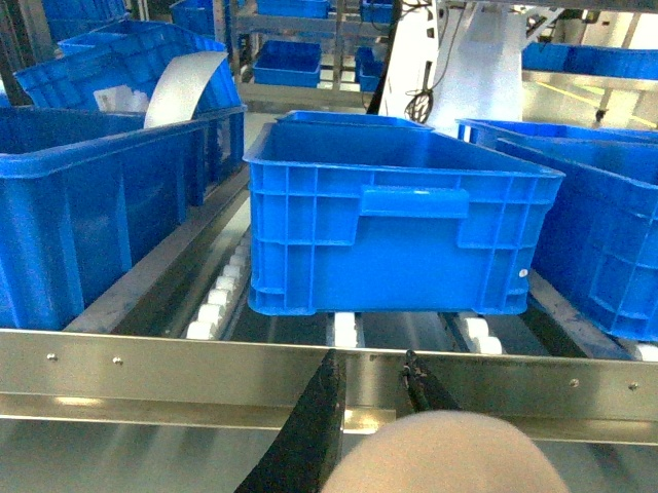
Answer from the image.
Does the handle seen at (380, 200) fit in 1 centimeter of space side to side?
no
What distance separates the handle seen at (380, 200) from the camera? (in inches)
About 15.1 inches from the camera.
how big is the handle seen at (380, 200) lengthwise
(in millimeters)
Roughly 101 millimeters at its longest.
